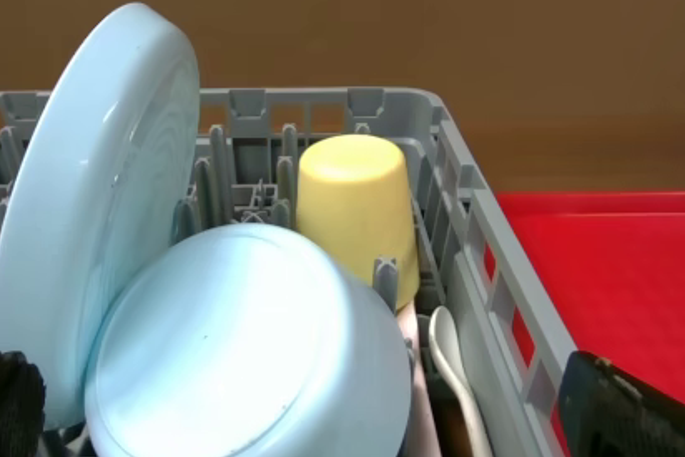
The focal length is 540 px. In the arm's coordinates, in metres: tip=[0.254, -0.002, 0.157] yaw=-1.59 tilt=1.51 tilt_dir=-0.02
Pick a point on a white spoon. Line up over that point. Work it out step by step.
White spoon: pixel (449, 363)
Going straight down, the gripper lands: below the image
Error right in the image ≈ 0.074 m
Error up in the image ≈ 0.129 m
Image right, in the arm's axes = (cos(yaw), sin(yaw)) = (cos(-1.59), sin(-1.59)) = (-0.019, -1.000)
Image up, in the arm's axes = (-sin(yaw), cos(yaw)) = (1.000, -0.019)
Move = error right * image right + error up * image up = 0.074 * (-0.019, -1.000) + 0.129 * (1.000, -0.019) = (0.128, -0.076) m
New position = tip + move = (0.254, -0.002) + (0.128, -0.076) = (0.382, -0.078) m
Distance to move = sqrt(0.128^2 + (-0.076)^2) = 0.149 m
Lined up before the move (within 0.02 m)? 0.149 >= 0.02, so no
